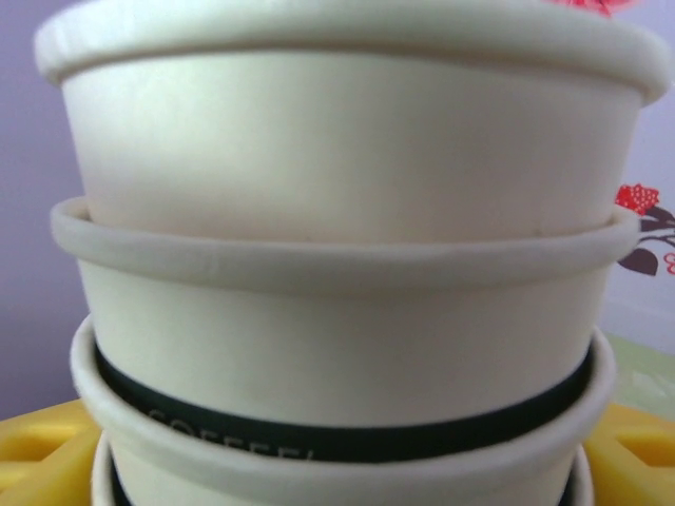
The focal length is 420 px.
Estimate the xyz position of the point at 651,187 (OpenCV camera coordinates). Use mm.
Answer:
(196, -41, 256)

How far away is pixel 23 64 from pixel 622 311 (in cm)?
41.2

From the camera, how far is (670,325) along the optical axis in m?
0.284

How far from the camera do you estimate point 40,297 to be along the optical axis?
0.866ft

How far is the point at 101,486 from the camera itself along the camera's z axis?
7.0cm

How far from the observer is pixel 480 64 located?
0.141 feet

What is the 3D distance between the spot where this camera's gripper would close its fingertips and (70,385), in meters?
0.288

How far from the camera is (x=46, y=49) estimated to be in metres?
0.052

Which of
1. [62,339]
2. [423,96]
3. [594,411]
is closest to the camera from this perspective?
[423,96]

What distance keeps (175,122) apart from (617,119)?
0.180 feet

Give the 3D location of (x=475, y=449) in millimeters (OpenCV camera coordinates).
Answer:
(18, 26, 54)

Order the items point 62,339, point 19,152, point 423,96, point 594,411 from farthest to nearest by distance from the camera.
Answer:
point 62,339, point 19,152, point 594,411, point 423,96

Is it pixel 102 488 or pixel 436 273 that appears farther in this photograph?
pixel 102 488

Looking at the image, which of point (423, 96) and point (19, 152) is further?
point (19, 152)

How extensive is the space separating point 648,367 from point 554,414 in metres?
0.290

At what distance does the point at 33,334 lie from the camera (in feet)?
0.878

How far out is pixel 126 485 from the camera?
0.064m

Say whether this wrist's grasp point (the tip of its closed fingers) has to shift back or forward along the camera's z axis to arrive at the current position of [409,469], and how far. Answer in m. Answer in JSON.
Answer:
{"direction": "back", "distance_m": 0.044}

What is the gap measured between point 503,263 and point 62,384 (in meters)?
0.339

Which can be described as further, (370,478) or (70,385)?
(70,385)

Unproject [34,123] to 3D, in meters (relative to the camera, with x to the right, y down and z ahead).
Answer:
(-0.173, -0.074, 0.234)

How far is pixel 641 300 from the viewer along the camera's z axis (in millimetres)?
289

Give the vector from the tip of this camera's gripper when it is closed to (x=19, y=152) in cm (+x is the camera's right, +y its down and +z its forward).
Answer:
(-18.1, -8.7, 13.7)

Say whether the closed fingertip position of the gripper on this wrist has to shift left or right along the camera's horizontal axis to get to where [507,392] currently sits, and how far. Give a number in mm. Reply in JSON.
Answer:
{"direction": "right", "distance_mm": 22}

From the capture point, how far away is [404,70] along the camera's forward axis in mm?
43

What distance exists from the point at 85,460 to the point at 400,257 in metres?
0.061

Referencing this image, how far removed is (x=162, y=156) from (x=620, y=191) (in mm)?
302
